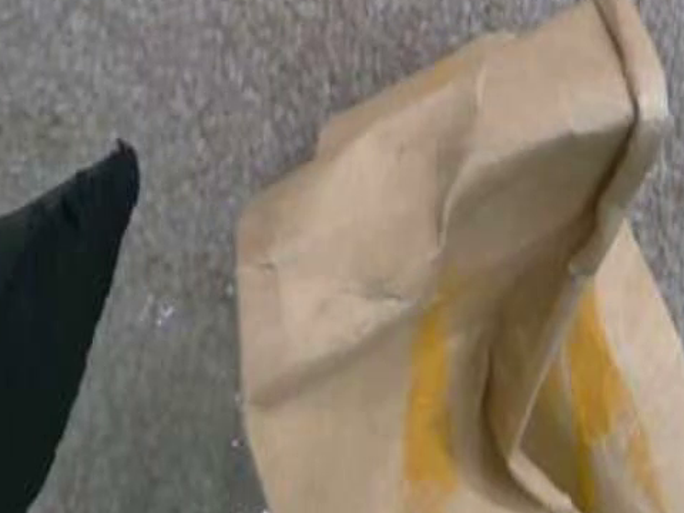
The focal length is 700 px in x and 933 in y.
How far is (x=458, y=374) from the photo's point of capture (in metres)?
0.153

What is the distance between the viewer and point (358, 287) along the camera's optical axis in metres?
0.122

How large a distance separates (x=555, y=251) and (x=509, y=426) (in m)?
0.035

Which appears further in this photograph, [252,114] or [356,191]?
[252,114]

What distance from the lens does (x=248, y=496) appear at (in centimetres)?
19.7

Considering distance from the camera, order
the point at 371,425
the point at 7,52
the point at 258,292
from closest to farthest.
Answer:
the point at 258,292 < the point at 371,425 < the point at 7,52

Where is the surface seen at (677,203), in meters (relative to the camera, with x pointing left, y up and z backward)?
(-0.101, 0.012, -0.206)

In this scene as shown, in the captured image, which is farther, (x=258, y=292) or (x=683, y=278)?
(x=683, y=278)

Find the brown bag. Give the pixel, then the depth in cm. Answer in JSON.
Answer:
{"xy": [496, 342], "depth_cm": 15.2}

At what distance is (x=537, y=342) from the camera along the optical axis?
0.147 metres

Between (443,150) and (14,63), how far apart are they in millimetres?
114

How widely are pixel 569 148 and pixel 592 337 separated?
75 millimetres

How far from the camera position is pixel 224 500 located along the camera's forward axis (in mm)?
196

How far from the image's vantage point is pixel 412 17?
0.186 metres

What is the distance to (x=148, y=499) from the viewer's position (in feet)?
0.632

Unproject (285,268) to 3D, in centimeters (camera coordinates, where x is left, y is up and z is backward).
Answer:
(0.9, -0.1, -11.9)

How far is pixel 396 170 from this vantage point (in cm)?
12.1

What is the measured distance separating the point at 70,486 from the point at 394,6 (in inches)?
5.04
